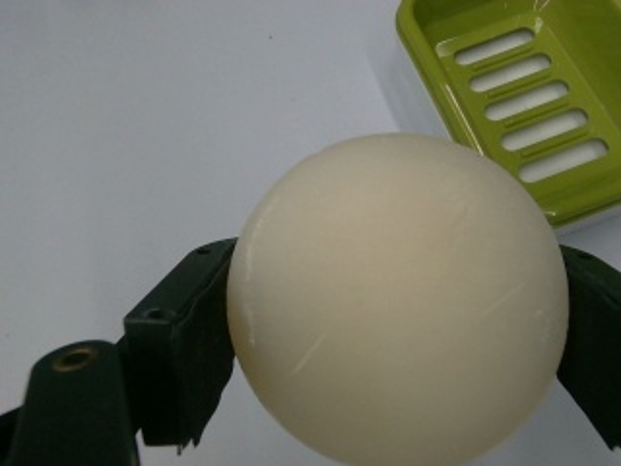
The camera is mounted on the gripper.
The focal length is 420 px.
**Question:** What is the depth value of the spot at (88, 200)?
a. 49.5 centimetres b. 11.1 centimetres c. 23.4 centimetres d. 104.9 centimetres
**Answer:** c

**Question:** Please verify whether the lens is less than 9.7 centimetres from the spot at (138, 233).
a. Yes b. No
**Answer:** b

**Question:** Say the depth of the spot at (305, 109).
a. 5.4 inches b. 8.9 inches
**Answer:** b

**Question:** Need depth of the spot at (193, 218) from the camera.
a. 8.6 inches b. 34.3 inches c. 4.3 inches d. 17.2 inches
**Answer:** a

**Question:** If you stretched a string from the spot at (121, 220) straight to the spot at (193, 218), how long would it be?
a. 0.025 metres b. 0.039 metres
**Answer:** b

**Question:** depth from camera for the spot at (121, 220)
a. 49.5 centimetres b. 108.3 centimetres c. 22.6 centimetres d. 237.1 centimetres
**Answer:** c

